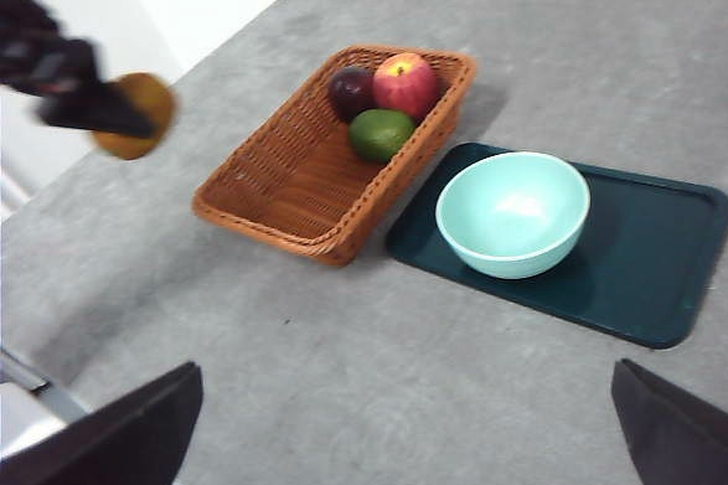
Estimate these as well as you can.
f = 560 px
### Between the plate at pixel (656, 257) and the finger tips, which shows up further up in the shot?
The plate at pixel (656, 257) is further up in the shot.

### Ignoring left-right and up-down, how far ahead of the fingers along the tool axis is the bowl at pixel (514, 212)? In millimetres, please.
Depth-wise, along the approach, the bowl lies in front of the fingers by 368 millimeters.

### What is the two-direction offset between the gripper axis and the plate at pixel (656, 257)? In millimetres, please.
To center the plate at pixel (656, 257) on the tool axis, the gripper moves 197 millimeters to the right and 98 millimeters down.

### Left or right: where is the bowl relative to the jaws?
From the hand's current position, the bowl is to the right.

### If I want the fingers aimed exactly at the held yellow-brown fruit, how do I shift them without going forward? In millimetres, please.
To line the gripper up with the held yellow-brown fruit, it should move 194 millimeters to the left and 24 millimeters up.

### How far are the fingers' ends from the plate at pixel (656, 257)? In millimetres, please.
From the end effector fingertips to the plate it is 376 millimeters.

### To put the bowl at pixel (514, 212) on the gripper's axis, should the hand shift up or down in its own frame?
In gripper coordinates, the vertical direction toward the bowl at pixel (514, 212) is down.

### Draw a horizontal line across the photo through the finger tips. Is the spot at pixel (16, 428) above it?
No.

